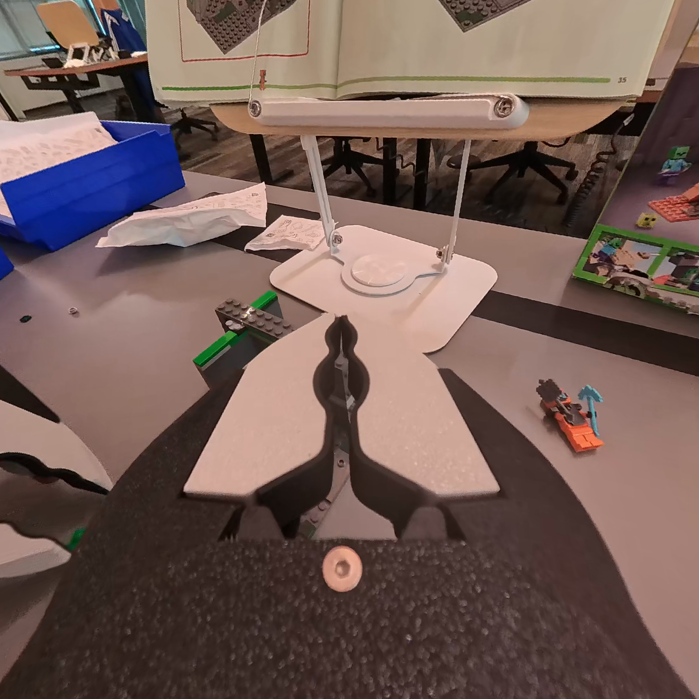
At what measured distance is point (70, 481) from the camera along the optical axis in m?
0.201

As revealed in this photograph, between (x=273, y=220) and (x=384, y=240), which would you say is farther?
(x=273, y=220)

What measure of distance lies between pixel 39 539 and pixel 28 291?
388 mm

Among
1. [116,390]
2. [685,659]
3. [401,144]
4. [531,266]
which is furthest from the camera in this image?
[401,144]

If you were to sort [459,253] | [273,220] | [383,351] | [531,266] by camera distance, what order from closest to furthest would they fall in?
[383,351] → [531,266] → [459,253] → [273,220]

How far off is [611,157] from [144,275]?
3093 mm

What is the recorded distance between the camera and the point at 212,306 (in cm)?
36.6

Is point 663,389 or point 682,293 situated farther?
point 682,293

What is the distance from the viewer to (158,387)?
29.1 centimetres

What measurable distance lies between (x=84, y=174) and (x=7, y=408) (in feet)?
1.537

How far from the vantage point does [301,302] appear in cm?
35.9

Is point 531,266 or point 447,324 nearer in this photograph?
point 447,324

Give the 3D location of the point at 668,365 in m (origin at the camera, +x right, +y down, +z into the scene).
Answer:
(0.256, 0.011, 0.272)

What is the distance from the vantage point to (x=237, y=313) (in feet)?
0.753

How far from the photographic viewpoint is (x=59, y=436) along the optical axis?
195 millimetres

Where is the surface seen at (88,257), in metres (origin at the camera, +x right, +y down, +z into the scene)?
(-0.381, -0.134, 0.464)

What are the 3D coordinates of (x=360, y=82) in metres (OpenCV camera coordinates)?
(0.007, -0.193, 0.230)

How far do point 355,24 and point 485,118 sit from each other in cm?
11.5

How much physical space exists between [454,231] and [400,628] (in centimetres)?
34.2

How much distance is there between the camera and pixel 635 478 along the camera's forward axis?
0.705 feet

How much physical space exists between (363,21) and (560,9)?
0.121 meters

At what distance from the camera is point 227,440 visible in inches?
2.93

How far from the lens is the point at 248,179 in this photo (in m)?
2.599
